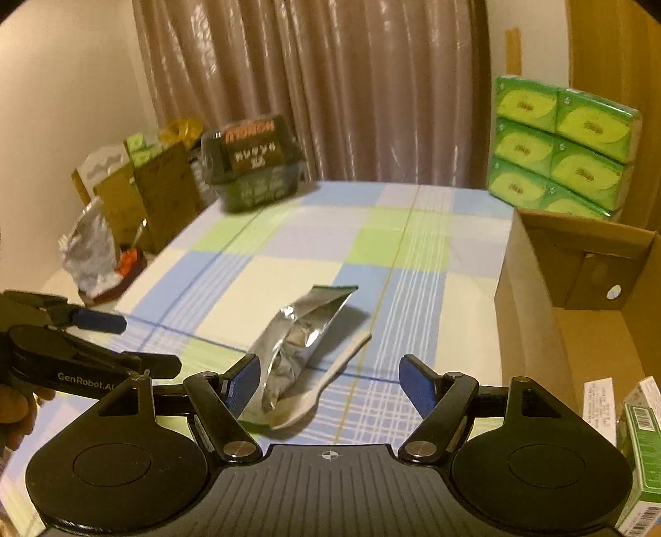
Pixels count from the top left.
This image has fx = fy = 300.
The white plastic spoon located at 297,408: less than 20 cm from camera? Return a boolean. false
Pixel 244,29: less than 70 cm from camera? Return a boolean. false
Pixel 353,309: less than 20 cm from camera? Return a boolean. false
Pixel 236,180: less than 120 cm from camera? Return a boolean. true
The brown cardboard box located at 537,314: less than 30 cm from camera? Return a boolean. true
